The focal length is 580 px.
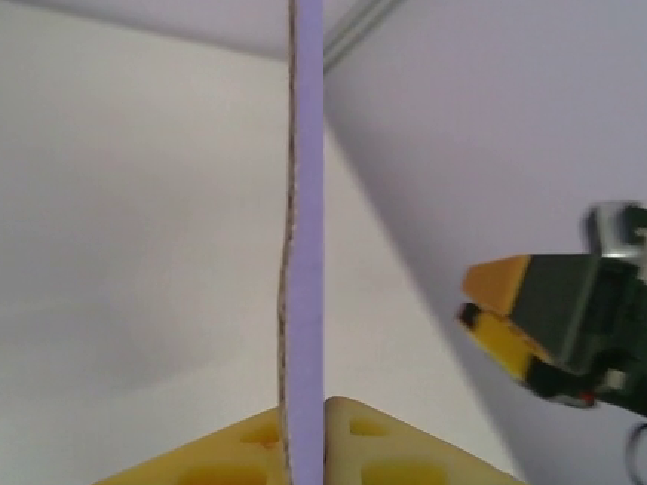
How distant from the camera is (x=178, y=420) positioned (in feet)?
1.391

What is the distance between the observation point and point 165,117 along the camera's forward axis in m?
0.583

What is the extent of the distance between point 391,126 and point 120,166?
0.453 m

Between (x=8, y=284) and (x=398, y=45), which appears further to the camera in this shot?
(x=398, y=45)

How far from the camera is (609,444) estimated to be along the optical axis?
2.328ft

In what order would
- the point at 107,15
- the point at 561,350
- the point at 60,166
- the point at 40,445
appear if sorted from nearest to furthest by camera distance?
1. the point at 561,350
2. the point at 40,445
3. the point at 60,166
4. the point at 107,15

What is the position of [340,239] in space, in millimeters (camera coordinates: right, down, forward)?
(20, -4, 697)

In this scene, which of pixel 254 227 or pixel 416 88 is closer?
pixel 254 227

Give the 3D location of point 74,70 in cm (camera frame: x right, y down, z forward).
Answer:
(-23.1, -16.0, 52.6)

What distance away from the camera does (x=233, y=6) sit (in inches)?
26.45

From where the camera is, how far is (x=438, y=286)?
827 millimetres

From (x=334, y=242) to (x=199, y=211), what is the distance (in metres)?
0.191

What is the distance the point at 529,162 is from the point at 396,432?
0.718m

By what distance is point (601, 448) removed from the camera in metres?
0.715

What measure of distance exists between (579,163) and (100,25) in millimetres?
570

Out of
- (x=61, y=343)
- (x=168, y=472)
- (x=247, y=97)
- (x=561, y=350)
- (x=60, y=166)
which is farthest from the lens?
(x=247, y=97)

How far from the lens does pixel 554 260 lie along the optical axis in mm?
323

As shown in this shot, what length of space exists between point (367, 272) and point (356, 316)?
77mm

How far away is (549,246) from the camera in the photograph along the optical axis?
2.419ft

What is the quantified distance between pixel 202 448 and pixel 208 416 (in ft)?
1.277

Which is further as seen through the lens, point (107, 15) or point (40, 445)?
point (107, 15)

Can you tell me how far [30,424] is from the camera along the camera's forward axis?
0.350 meters

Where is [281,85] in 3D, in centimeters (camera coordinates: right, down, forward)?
(-5.8, -21.6, 79.1)
